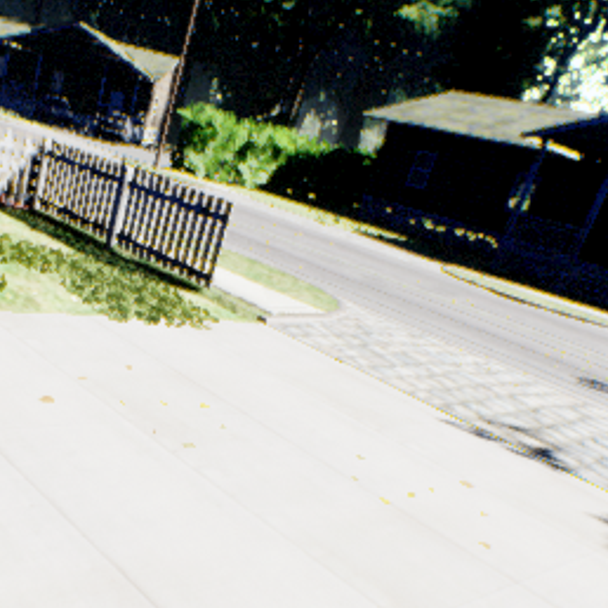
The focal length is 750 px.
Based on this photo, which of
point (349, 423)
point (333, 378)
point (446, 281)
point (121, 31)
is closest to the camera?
point (349, 423)

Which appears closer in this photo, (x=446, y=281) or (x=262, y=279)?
(x=262, y=279)

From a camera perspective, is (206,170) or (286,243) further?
(206,170)

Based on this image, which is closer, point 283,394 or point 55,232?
point 283,394

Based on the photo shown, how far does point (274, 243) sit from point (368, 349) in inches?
361

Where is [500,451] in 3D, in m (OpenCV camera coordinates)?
(1.80, 1.46, 7.73)

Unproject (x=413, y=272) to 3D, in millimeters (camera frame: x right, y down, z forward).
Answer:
(2626, -667, 21489)

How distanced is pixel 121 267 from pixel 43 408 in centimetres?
594

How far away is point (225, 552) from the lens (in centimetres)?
406

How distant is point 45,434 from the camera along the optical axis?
4.76 metres

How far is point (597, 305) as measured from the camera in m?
27.1

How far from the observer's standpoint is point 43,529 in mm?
3642

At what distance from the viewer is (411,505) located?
222 inches

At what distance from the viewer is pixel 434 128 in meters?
37.0

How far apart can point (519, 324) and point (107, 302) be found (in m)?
10.8

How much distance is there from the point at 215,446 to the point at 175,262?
6051 mm

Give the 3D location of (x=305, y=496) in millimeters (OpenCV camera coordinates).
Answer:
(-5, 1327, 5185)

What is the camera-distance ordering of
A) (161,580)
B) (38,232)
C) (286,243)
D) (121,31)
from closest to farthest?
(161,580) → (38,232) → (286,243) → (121,31)

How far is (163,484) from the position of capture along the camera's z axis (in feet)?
15.2

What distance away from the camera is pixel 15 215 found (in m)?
12.7

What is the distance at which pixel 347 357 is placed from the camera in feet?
31.6

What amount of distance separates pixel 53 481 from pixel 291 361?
466 cm

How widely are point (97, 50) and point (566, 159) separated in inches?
1371
